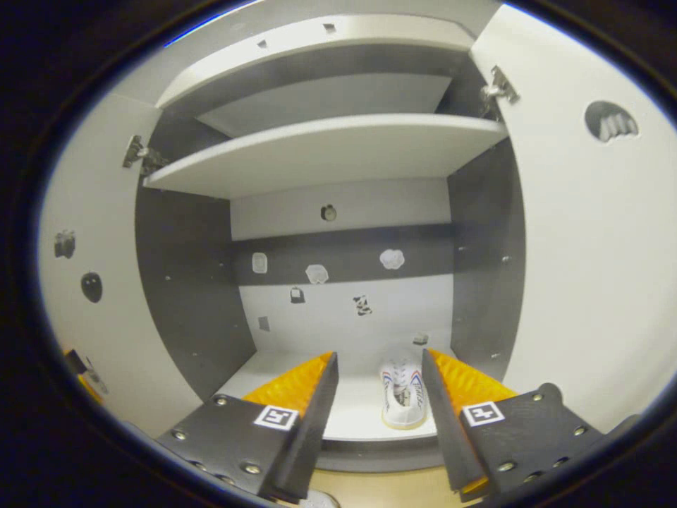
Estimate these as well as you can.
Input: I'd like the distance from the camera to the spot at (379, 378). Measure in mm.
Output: 385 mm
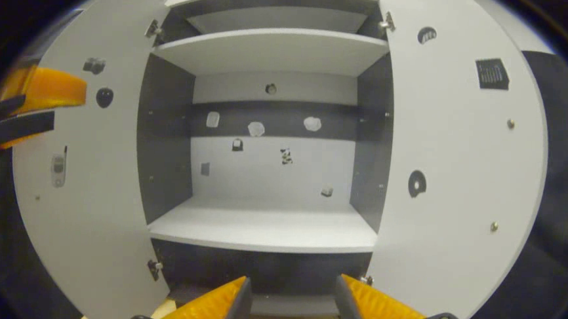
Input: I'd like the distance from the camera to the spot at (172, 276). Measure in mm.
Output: 385 mm
